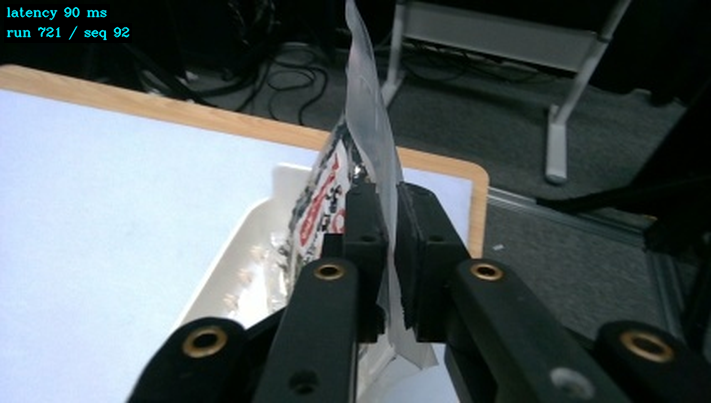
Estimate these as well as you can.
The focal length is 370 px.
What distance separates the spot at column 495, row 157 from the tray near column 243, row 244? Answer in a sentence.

That's roughly 126 cm.

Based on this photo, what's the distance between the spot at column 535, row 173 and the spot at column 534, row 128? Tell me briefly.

Estimated: 28 cm.

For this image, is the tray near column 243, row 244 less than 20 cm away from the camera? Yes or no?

No

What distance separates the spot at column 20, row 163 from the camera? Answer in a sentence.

The camera is 42 cm from the spot at column 20, row 163.

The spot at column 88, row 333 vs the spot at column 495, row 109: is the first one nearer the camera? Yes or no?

Yes

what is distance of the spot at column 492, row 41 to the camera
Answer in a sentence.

The depth is 142 cm.

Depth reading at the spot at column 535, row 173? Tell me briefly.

Roughly 133 cm from the viewpoint.

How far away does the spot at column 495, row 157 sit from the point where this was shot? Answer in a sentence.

It's about 139 cm away.

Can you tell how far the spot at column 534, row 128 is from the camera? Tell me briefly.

151 cm from the camera.

